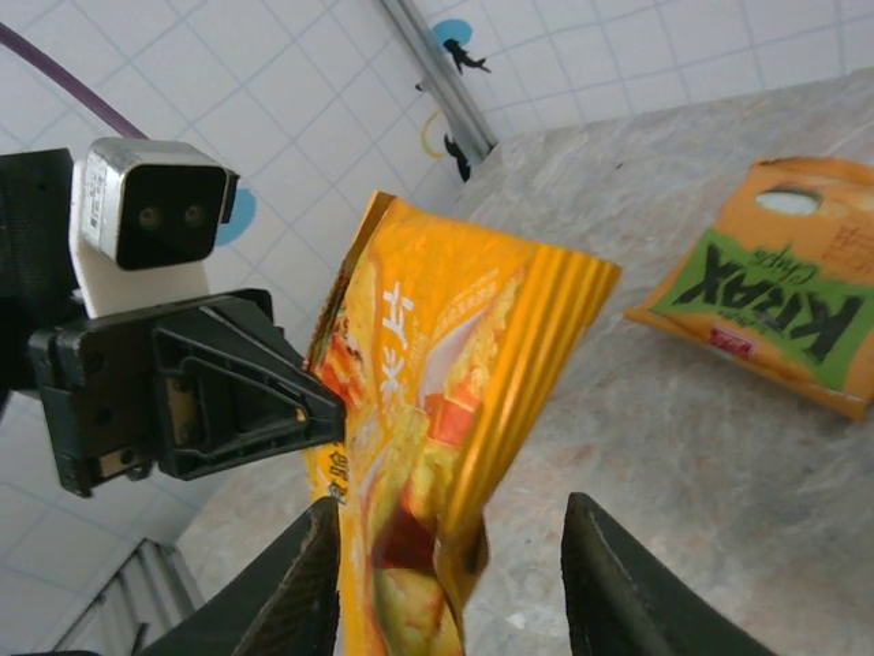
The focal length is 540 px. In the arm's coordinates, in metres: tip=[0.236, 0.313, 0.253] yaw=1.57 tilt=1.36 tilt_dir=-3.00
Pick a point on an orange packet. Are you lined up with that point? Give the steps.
Orange packet: at (772, 290)
Spot straight below the gripper: (453, 524)
Offset right in the picture ≈ 0.108 m
Offset up in the picture ≈ 0.230 m
Picture right, in the arm's axes = (cos(yaw), sin(yaw)) = (cos(1.57), sin(1.57)) = (0.001, 1.000)
Picture up, in the arm's axes = (-sin(yaw), cos(yaw)) = (-1.000, 0.001)
Move = offset right × picture right + offset up × picture up = 0.108 × (0.001, 1.000) + 0.230 × (-1.000, 0.001) = (-0.230, 0.108) m
New position = tip + move = (0.236, 0.313) + (-0.230, 0.108) = (0.006, 0.421) m
Distance to move = √((-0.230)² + 0.108²) = 0.254 m
Lined up (within 0.02 m)? 0.254 ≥ 0.02, so no
